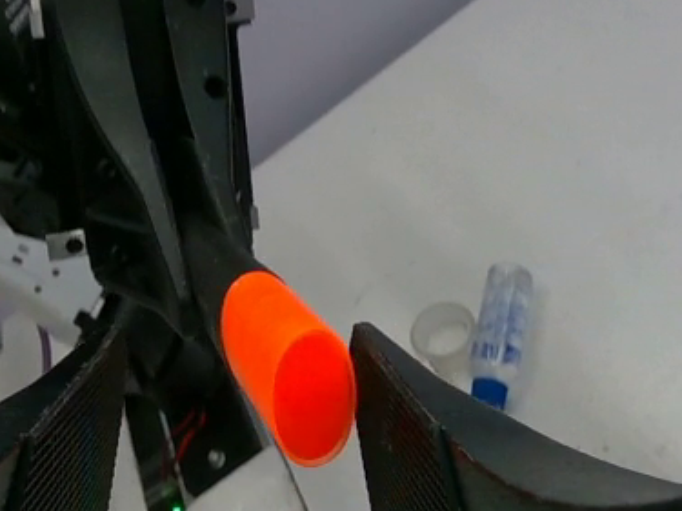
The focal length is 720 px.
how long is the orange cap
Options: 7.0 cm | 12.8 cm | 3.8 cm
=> 3.8 cm
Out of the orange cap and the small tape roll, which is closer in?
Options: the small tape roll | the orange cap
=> the orange cap
